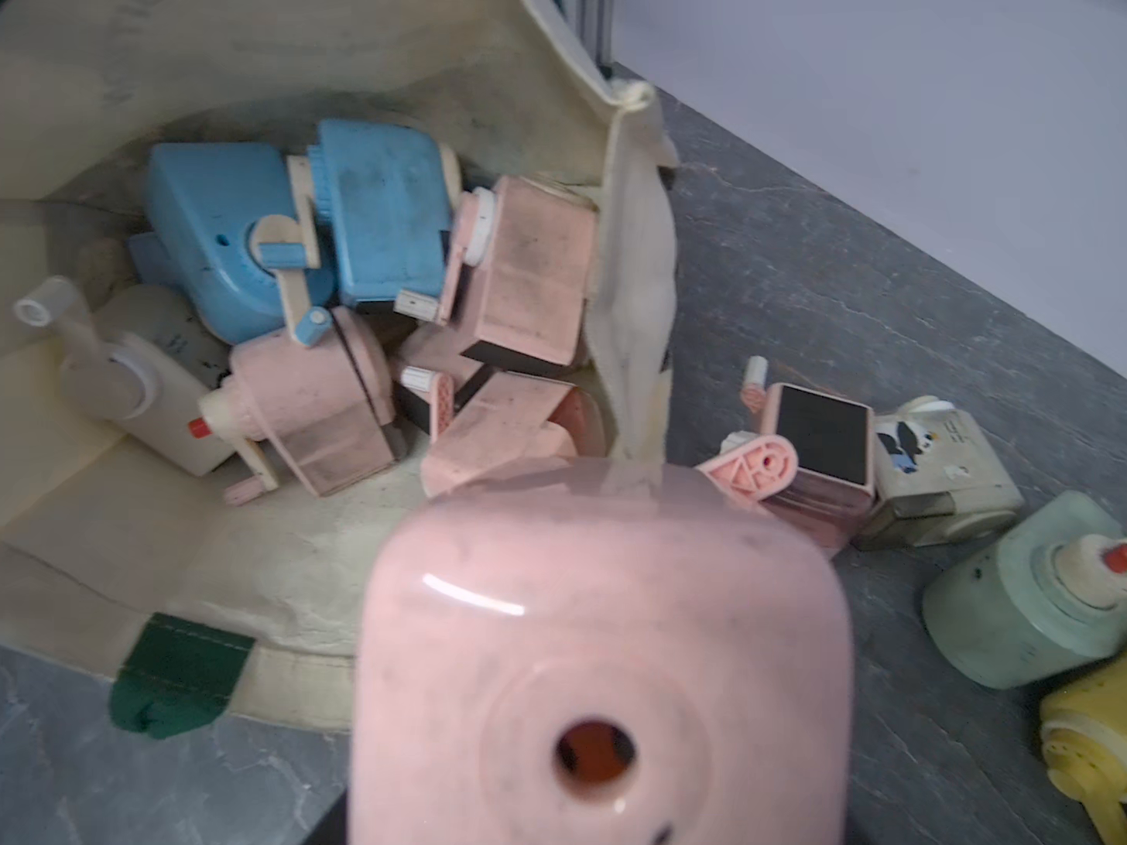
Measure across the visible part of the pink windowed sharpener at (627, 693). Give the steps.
Physical size ≈ 5.9 cm
Endpoints: (355, 693), (851, 693)
Apparent size = 851 − 355 = 496 px
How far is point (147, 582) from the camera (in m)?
0.21
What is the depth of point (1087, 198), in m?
0.36
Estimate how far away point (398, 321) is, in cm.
29.5
